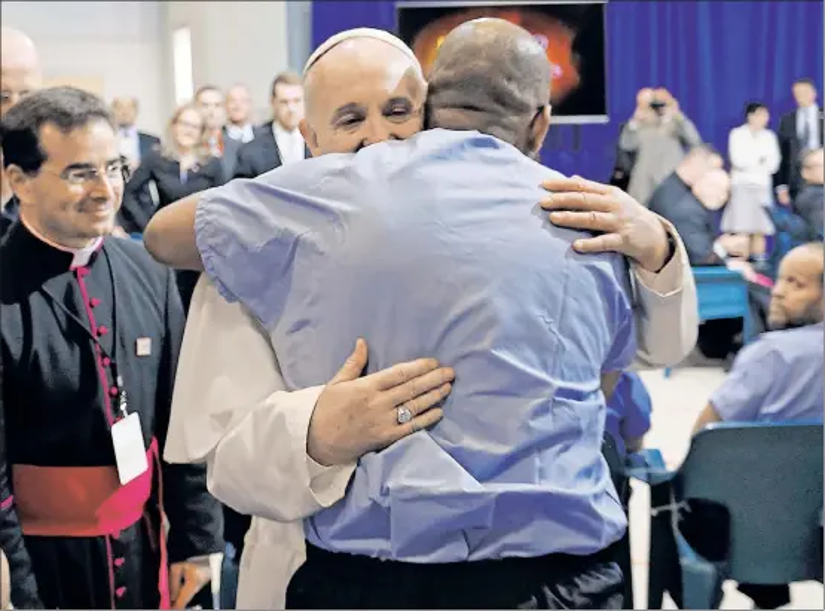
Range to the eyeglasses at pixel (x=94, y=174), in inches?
Looks like 94 in.

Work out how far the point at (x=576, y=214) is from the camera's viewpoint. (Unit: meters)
Somewhere near 1.83 m.

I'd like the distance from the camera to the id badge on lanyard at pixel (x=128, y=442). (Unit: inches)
Somewhere near 93 in.

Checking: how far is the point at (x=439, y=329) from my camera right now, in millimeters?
That's 1798 mm.

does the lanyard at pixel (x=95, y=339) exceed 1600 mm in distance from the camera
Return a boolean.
true

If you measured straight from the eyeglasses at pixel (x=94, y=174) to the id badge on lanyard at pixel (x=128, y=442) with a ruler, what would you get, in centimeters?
~39 cm

